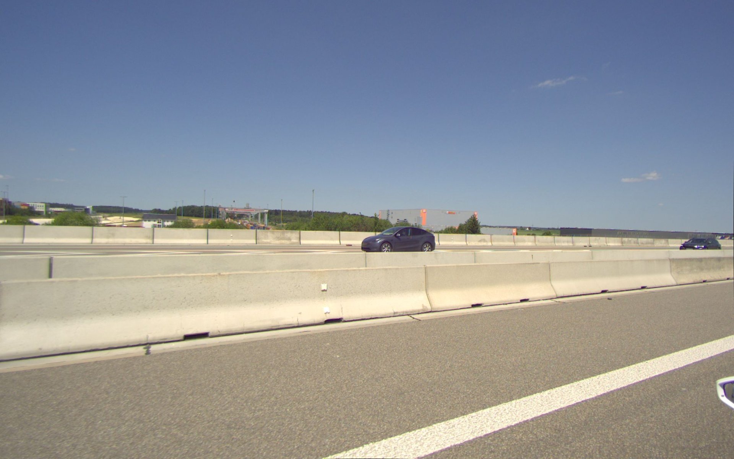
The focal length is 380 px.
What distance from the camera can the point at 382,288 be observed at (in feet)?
21.9

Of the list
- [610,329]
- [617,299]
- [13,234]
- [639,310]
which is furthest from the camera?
[13,234]

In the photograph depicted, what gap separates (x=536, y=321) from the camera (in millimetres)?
6215

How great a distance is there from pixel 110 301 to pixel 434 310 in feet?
16.4

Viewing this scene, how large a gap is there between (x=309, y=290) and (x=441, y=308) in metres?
2.64

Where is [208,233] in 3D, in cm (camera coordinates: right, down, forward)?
(-1203, 7, 2818)

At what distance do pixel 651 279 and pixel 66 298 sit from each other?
13.8m

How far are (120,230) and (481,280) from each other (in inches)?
1040

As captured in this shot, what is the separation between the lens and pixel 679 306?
7.87 metres

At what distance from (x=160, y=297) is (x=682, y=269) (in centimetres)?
1529

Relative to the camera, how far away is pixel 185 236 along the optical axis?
27.5 m

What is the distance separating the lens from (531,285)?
28.4 feet

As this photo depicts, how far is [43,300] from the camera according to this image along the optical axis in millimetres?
4357

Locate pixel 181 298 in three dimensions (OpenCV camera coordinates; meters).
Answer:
(-2.52, 0.85, 5.03)

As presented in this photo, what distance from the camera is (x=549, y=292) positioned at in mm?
8770

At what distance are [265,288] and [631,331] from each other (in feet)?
18.6

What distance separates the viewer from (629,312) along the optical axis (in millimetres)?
7134

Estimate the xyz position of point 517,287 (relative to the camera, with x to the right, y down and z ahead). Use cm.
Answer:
(329, 119, 838)

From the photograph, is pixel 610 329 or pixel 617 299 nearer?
pixel 610 329

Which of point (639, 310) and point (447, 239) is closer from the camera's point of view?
point (639, 310)

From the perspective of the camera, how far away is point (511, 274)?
8413mm

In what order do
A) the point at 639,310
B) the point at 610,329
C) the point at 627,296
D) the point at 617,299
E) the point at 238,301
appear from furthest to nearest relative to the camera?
the point at 627,296 > the point at 617,299 > the point at 639,310 > the point at 610,329 > the point at 238,301

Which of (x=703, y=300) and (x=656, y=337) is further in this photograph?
(x=703, y=300)
